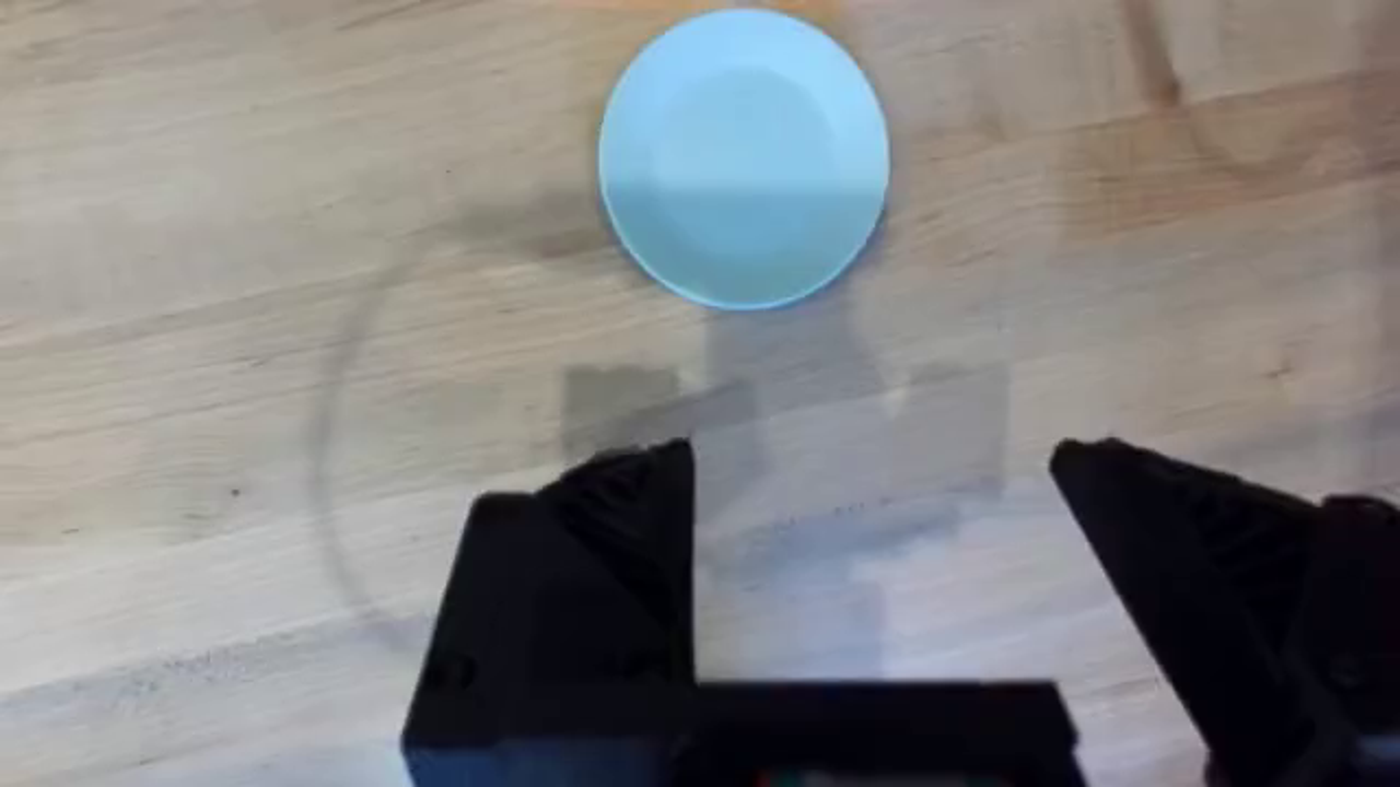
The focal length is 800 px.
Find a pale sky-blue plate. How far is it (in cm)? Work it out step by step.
Pixel: (744, 158)
Edge pixels: (598, 159), (889, 159)
Apparent size = 889 − 598 = 291 px
Real size ≈ 11.5 cm
Depth = focal length × real size ÷ apparent size = 800 × 11.5 ÷ 291 = 31.6 cm
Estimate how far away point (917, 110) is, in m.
0.322
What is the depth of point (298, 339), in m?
0.320
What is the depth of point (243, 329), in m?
0.318
